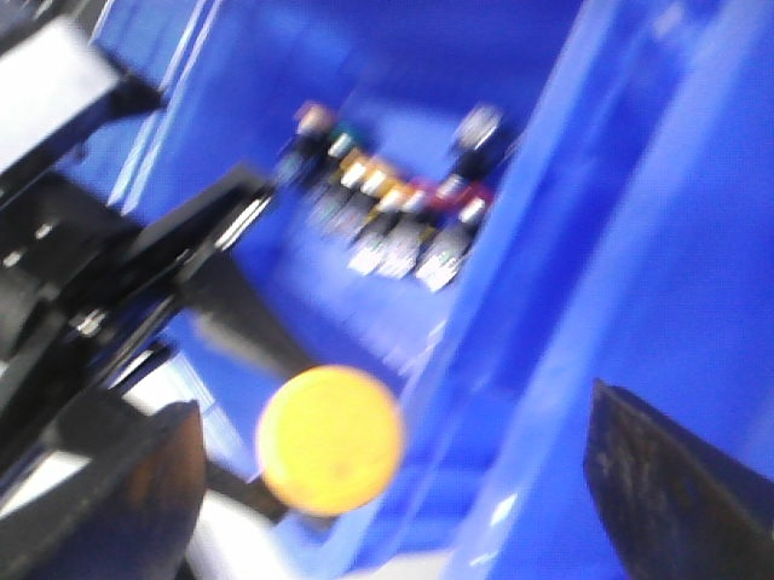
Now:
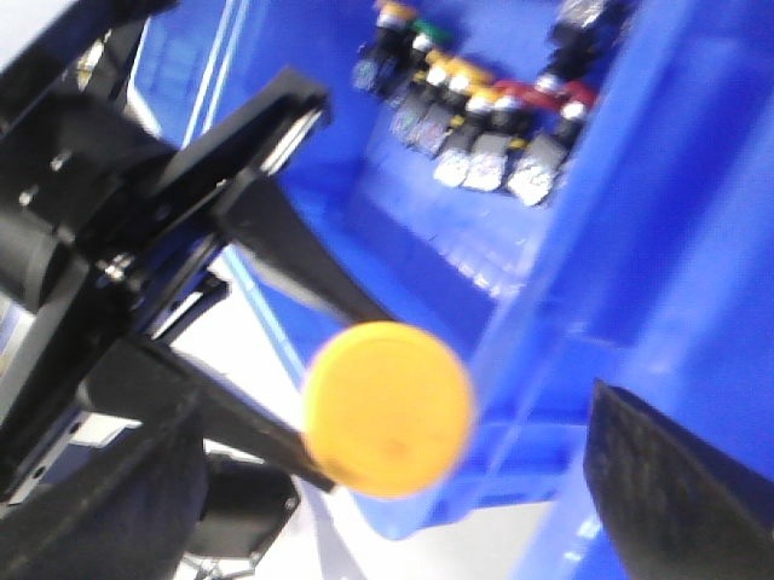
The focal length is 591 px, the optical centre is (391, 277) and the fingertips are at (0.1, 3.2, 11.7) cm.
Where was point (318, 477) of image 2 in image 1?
[269, 506]
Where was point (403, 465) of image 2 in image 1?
[348, 484]
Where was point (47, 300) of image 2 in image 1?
[20, 350]
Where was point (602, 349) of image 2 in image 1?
[499, 406]
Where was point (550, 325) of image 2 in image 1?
[458, 383]
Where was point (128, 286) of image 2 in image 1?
[97, 340]
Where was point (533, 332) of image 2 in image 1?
[445, 389]
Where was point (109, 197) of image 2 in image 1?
[92, 259]
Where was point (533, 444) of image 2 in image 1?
[443, 493]
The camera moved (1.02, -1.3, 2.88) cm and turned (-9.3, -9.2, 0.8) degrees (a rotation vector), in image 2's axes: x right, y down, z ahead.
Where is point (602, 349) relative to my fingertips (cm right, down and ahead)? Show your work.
Match in image 1: (499, 406)
Lens distortion: small
With the camera's turn undone = (499, 406) rotated by (9.3, 9.2, -0.8) degrees = (599, 309)
Disparity in y = 309 - 349 = -40 px
Pixels from centre = 309 - 277 = 32 px
Depth = (focal length * move down - pixels from centre * move ahead) / disparity = (591 * (-1.3) - 32 * 2.88) / (-40) = (-768.3 - 92.16) / (-40) = -860.46 / (-40) = 21.5 cm
Right of the camera = (x - centre x) * depth / focal length = (602 - 391) * 21.5 / 591 = 7.7 cm
Down from the camera = (y - centre y) * depth / focal length = (349 - 277) * 21.5 / 591 = 2.6 cm
From the fingertips = (right, down, depth) - fingertips = (7.7, 2.6, 21.5) - (0.1, 3.2, 11.7) = (7.6, -0.6, 9.8) cm
If I closed now, would that point be between the fingertips? no
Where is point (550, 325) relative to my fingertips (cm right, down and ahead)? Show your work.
Match in image 1: (458, 383)
Lens distortion: small
With the camera's turn undone = (458, 383) rotated by (9.3, 9.2, -0.8) degrees = (556, 286)
Disparity in y = 286 - 325 = -39 px
Pixels from centre = 286 - 277 = 9 px
Depth = (focal length * move down - pixels from centre * move ahead) / disparity = (591 * (-1.3) - 9 * 2.88) / (-39) = (-768.3 - 25.92) / (-39) = -794.22 / (-39) = 20.4 cm
Right of the camera = (x - centre x) * depth / focal length = (550 - 391) * 20.4 / 591 = 5.5 cm
Down from the camera = (y - centre y) * depth / focal length = (325 - 277) * 20.4 / 591 = 1.7 cm
From the fingertips = (right, down, depth) - fingertips = (5.5, 1.7, 20.4) - (0.1, 3.2, 11.7) = (5.4, -1.5, 8.7) cm
If I closed now, would that point be between the fingertips? no
